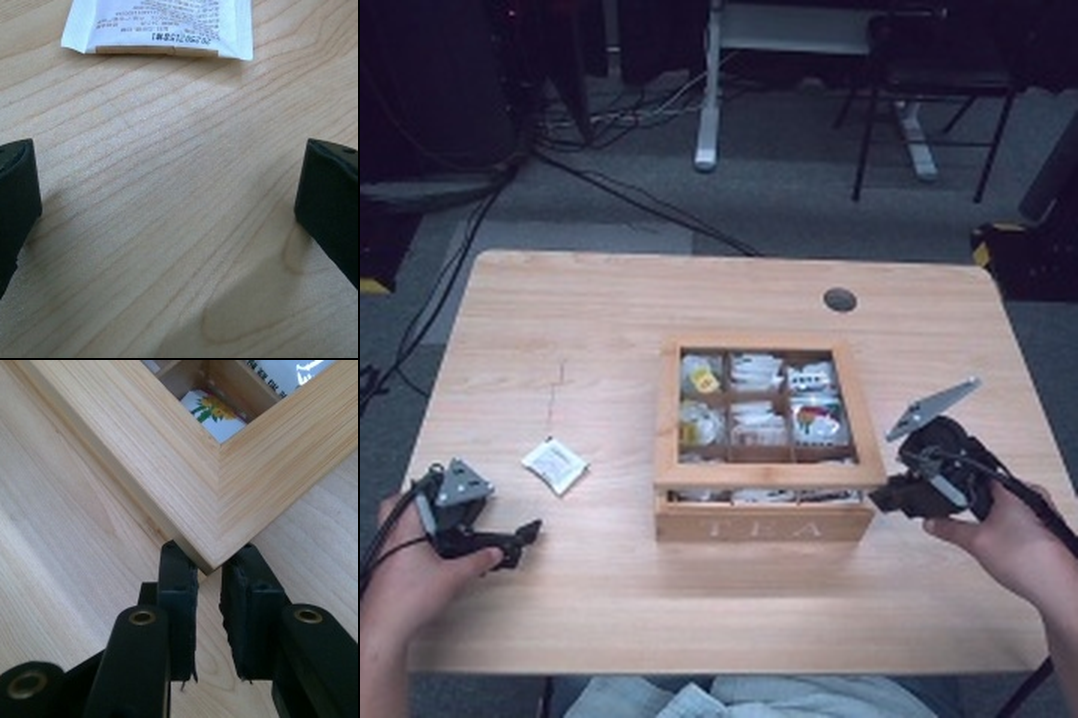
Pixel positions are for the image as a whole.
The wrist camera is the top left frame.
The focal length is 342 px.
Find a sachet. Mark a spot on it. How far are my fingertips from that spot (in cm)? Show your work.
Where the fingertips would meet: at (176, 175), depth ~ 11.2 cm
Sachet: at (159, 16), depth ~ 12.5 cm
Forward = object depth - fingertip depth = 12.5 - 11.2 = 1.3 cm
Right of the fingertips ~ -0.5 cm
Down from the fingertips ~ -5.8 cm
Total distance = sqrt(forward**2 + right**2 + down**2) = sqrt(1.3**2 + (-0.5)**2 + (-5.8)**2) = 6.0 cm
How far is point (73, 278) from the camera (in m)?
0.093
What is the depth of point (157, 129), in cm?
11.3
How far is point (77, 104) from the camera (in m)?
0.117
